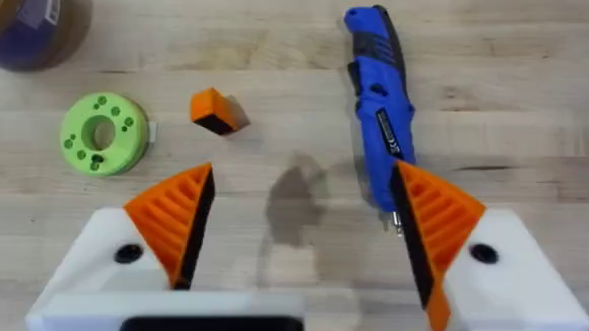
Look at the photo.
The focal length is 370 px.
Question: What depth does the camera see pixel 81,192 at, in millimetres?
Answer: Around 405 mm.

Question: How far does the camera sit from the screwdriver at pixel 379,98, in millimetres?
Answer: Roughly 348 mm from the viewpoint.

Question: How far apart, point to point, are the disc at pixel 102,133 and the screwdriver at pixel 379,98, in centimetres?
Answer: It's about 29.6 cm.

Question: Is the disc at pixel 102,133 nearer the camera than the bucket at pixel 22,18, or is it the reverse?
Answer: The bucket, I think.

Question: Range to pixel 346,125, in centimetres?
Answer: That's 38.9 cm.

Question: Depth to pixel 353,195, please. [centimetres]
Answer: It's 38.3 cm away.

